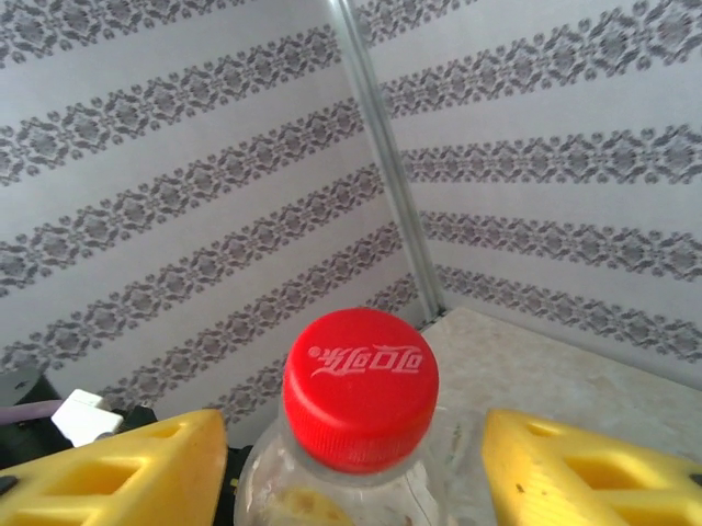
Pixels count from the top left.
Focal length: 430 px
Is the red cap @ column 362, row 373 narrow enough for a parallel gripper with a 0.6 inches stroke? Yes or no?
no
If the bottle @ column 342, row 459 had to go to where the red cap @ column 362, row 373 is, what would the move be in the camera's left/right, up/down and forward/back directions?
right by 0.1 inches, up by 0.6 inches, forward by 0.0 inches
